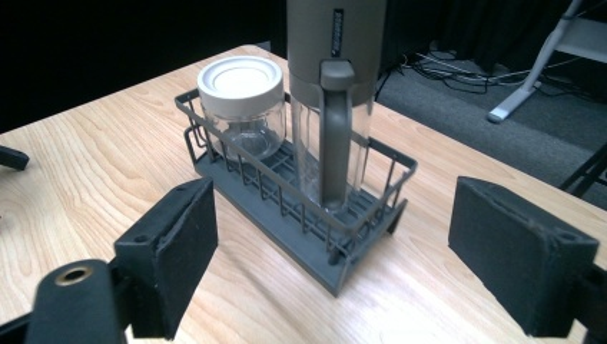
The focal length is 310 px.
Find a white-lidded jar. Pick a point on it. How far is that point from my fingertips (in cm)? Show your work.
Where the fingertips would meet: at (327, 190), depth ≈ 11.2 cm
White-lidded jar: at (241, 89), depth ≈ 28.0 cm
Ahead = object depth - fingertip depth = 28.0 - 11.2 = 16.8 cm
Right of the fingertips ≈ -6.4 cm
Down from the fingertips ≈ -8.0 cm
Straight-line distance = sqrt(ahead^2 + right^2 + down^2) = sqrt(16.8^2 + (-6.4)^2 + (-8.0)^2) = 19.7 cm
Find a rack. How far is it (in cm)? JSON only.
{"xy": [327, 240], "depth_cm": 24.2}
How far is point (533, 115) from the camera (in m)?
1.556
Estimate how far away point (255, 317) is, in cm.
26.2
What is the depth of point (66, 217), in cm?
33.6
